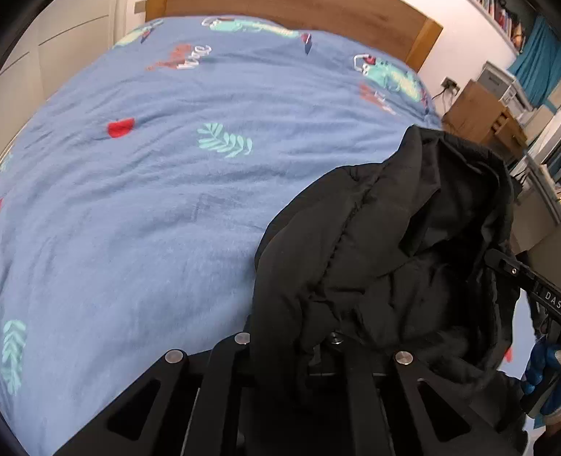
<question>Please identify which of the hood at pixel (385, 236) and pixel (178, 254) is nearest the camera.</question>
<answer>The closer one is the hood at pixel (385, 236).</answer>
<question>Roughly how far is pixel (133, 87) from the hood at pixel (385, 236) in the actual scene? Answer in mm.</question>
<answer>Roughly 458 mm in a straight line.</answer>
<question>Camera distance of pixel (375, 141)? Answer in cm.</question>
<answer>The depth is 36.7 cm.</answer>
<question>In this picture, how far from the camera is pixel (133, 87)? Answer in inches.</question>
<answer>11.2 in.</answer>
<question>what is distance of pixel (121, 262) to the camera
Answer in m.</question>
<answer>Approximately 0.152 m.</answer>
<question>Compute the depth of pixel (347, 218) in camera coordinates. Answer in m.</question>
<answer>About 0.102 m.</answer>
